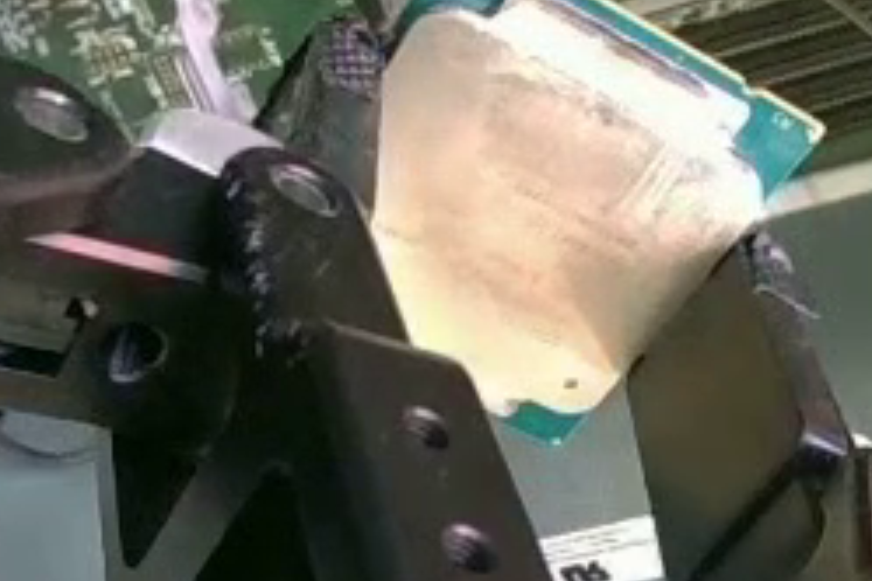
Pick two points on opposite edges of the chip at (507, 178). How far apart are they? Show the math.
Real size ≈ 3.9 cm
Edge pixels: (380, 103), (690, 286)
Size in the image = √((690 - 380)² + (286 - 103)²) = 360 px
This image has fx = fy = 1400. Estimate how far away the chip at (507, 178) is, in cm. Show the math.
Distance = focal length · real size / size in the image = 1400 · 3.9 / 360 = 15.2 cm
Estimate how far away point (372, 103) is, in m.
0.134
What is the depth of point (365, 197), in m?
0.123
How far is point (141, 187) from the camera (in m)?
0.113
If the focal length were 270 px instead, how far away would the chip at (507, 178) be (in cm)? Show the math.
Distance = focal length · real size / size in the image = 270 · 3.9 / 360 = 2.9 cm
